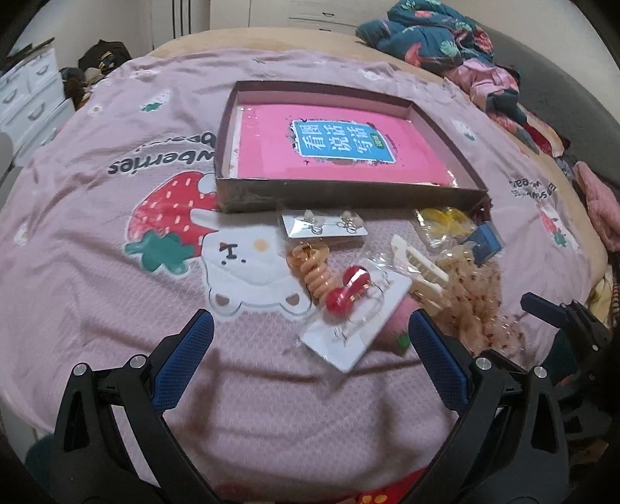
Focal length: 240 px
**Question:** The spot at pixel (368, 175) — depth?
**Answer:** 0.251 m

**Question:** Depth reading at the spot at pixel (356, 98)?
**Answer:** 0.331 m

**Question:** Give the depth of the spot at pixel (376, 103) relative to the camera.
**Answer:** 0.340 m

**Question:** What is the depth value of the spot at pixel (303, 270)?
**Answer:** 0.163 m

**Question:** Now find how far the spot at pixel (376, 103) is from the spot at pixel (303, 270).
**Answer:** 0.335 m

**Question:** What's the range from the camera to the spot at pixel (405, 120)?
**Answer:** 0.363 m

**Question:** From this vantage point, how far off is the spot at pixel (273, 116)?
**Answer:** 0.291 m

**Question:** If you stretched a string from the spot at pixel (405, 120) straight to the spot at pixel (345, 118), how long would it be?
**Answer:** 0.133 m

